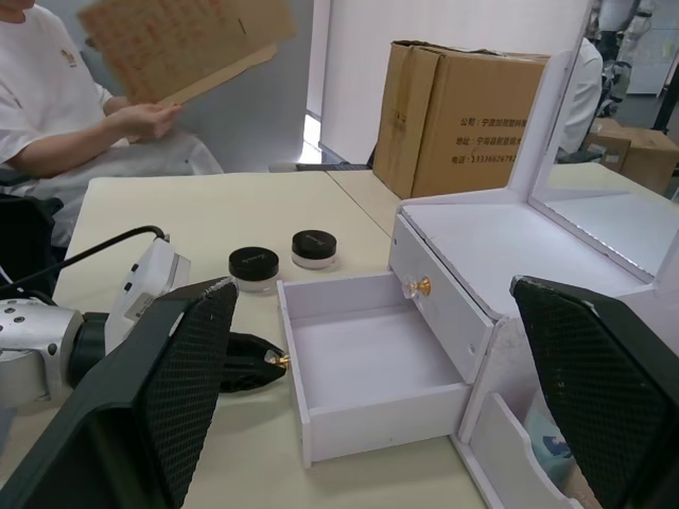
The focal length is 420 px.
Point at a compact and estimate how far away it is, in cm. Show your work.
Position in the image: (314, 248)
Edges: (292, 249), (336, 249)
Span in the image = 336 − 292 = 44 px
Physical span ≈ 5.0 cm
Depth = focal length × physical span ÷ span in the image = 420 × 5.0 ÷ 44 = 47.7 cm
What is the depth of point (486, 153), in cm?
66.3
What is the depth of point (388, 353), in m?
0.344
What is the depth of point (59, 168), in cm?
86.4
